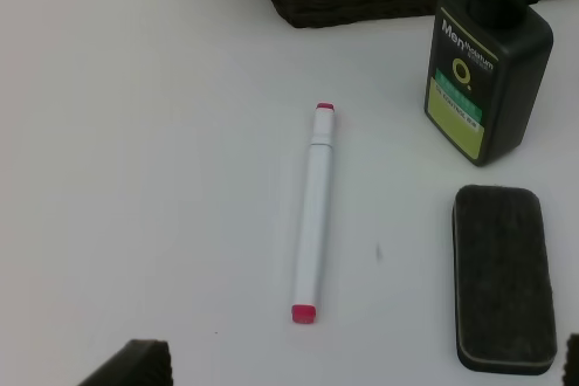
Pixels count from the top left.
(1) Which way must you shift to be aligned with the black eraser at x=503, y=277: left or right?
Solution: Relative to my fingers, the black eraser at x=503, y=277 is on my right.
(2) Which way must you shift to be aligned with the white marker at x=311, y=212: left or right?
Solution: Relative to my fingers, the white marker at x=311, y=212 is on my left.
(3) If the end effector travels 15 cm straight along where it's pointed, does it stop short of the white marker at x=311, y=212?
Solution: Yes
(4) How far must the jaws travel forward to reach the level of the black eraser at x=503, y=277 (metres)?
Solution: Only counting the approach direction, the black eraser at x=503, y=277 is forward of the fingertip plane by 0.230 m.
